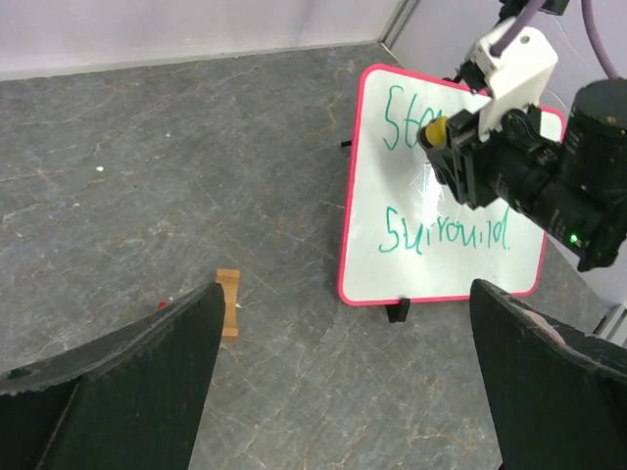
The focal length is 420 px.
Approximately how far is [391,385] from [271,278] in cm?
19.1

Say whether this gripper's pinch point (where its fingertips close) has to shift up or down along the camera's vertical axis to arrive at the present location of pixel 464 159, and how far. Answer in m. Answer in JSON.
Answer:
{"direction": "up", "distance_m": 0.083}

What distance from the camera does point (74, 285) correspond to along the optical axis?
1.427ft

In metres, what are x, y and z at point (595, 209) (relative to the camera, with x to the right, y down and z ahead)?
(0.192, -0.018, 0.272)

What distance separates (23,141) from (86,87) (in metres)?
0.112

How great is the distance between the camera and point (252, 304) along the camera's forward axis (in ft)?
1.607

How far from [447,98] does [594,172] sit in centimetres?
28.5

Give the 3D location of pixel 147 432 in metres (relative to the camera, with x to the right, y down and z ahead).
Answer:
(-0.037, 0.044, 0.097)

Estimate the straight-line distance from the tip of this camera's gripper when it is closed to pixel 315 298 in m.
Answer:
0.379

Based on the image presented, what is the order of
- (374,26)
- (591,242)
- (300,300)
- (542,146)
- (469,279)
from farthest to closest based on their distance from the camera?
(374,26)
(469,279)
(300,300)
(542,146)
(591,242)

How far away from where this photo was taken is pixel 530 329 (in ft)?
0.305

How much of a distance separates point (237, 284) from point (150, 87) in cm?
31.6

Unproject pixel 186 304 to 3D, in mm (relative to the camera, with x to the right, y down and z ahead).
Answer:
(-35, 19, 123)

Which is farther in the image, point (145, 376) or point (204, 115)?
point (204, 115)

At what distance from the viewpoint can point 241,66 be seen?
2.267 ft

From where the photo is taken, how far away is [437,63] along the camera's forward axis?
0.874 meters

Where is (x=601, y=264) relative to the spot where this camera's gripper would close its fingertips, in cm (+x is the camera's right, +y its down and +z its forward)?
(20.2, 0.3, 14.6)

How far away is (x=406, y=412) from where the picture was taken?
19.13 inches

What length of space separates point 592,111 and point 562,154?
0.132ft

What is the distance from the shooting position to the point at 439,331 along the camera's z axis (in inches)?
22.18

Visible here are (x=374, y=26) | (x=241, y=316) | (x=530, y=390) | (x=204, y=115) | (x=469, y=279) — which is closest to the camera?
(x=530, y=390)

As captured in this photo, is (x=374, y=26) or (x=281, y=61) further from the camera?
(x=374, y=26)

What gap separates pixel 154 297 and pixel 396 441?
306mm

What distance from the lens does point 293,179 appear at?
0.608 m

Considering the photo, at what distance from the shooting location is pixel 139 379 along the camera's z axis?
94 millimetres

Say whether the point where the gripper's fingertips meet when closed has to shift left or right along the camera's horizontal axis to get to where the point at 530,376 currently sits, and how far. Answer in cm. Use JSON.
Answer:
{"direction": "right", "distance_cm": 3.8}

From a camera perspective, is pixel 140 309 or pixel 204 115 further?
pixel 204 115
